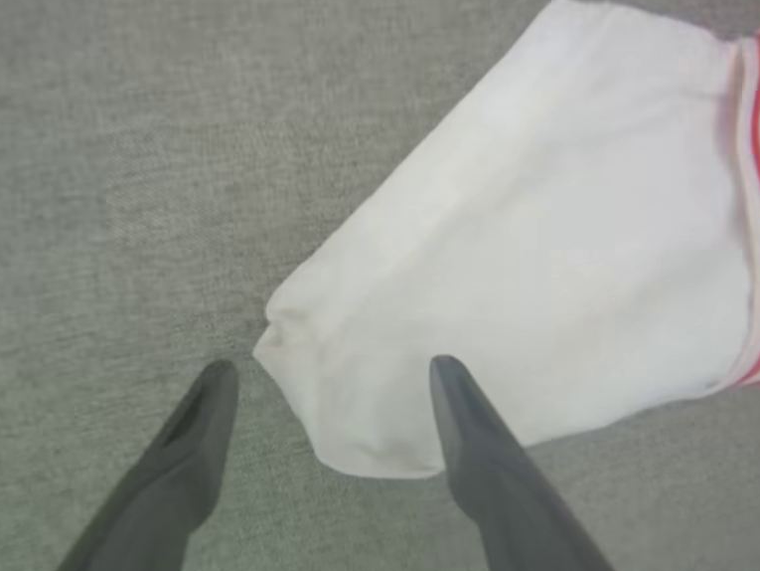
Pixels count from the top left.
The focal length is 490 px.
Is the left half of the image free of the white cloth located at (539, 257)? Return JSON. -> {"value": "yes"}
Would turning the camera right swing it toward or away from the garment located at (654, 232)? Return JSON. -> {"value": "toward"}
